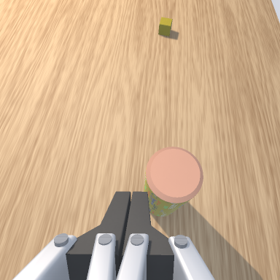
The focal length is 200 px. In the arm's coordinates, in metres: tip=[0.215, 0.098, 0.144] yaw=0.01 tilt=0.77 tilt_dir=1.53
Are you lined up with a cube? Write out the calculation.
Cube: pixel (165, 26)
Going straight down, the gripper lands at: (136, 224)
Offset right in the image ≈ 0.046 m
Offset up in the image ≈ 0.411 m
Image right, in the arm's axes = (cos(yaw), sin(yaw)) = (cos(0.01), sin(0.01)) = (1.000, 0.010)
Image up, in the arm's axes = (-sin(yaw), cos(yaw)) = (-0.010, 1.000)
Move = offset right × image right + offset up × image up = 0.046 × (1.000, 0.010) + 0.411 × (-0.010, 1.000) = (0.042, 0.411) m
New position = tip + move = (0.215, 0.098) + (0.042, 0.411) = (0.257, 0.509) m
Length of the move = √(0.042² + 0.411²) = 0.413 m
Lined up (within 0.02 m)? 0.413 ≥ 0.02, so no
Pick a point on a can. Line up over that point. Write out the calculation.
Can: pixel (171, 179)
Going straight down, the gripper lands at: (136, 224)
Offset right in the image ≈ 0.031 m
Offset up in the image ≈ 0.030 m
Image right, in the arm's axes = (cos(yaw), sin(yaw)) = (cos(0.01), sin(0.01)) = (1.000, 0.010)
Image up, in the arm's axes = (-sin(yaw), cos(yaw)) = (-0.010, 1.000)
Move = offset right × image right + offset up × image up = 0.031 × (1.000, 0.010) + 0.030 × (-0.010, 1.000) = (0.031, 0.030) m
New position = tip + move = (0.215, 0.098) + (0.031, 0.030) = (0.246, 0.128) m
Length of the move = √(0.031² + 0.030²) = 0.043 m
Lined up to begin with (within 0.02 m)? 0.043 ≥ 0.02, so no
